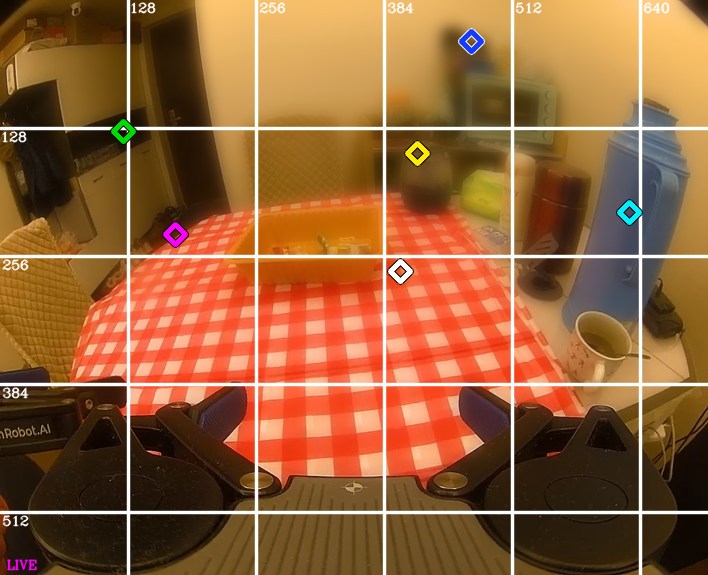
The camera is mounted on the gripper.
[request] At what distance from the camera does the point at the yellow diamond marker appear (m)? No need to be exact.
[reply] 0.69 meters
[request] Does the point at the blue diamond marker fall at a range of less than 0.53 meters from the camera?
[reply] no
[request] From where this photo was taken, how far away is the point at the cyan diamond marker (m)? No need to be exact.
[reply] 0.28 meters
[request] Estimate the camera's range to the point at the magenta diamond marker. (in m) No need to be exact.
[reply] 2.73 meters
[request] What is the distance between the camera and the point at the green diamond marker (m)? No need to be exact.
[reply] 2.18 meters
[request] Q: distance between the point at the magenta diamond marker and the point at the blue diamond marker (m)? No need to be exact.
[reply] 2.81 meters
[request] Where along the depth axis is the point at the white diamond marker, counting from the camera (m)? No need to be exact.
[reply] 0.58 meters
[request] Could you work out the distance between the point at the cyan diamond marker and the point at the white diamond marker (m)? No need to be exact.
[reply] 0.39 meters
